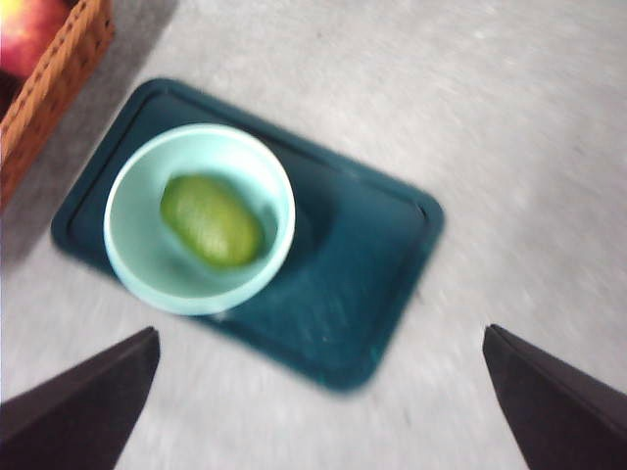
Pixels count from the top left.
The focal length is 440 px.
Distance of the bowl located at (137,263) from the lens, in cm?
About 28.4 centimetres.
Does a 6 centimetres opening suffice to grasp the avocado located at (212,219) across its width? Return a boolean.
True
Give me the depth of the avocado located at (212,219). [cm]
About 28.1 centimetres.
